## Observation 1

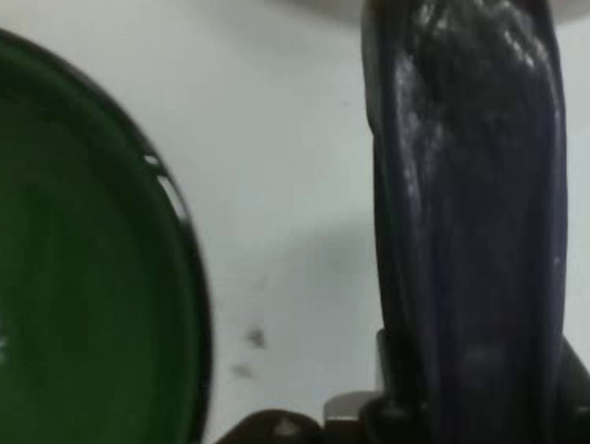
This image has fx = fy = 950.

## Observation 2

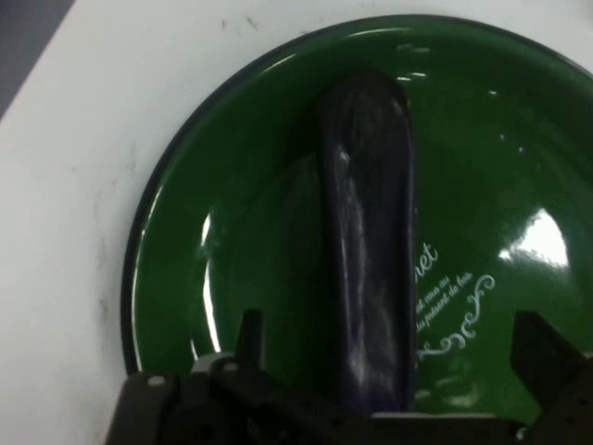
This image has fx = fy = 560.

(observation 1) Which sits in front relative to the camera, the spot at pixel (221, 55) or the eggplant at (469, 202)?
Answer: The eggplant at (469, 202).
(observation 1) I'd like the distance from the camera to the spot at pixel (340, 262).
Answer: Roughly 32 cm.
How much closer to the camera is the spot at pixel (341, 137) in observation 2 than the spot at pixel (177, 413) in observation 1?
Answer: 9 cm.
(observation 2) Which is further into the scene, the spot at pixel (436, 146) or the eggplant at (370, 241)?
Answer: The spot at pixel (436, 146).
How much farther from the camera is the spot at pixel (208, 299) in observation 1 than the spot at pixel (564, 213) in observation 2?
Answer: 7 cm.
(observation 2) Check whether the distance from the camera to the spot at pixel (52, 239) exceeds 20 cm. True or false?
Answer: True.
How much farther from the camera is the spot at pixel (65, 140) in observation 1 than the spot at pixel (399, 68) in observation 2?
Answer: 8 cm.
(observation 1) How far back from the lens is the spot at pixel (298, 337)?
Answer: Roughly 32 cm.
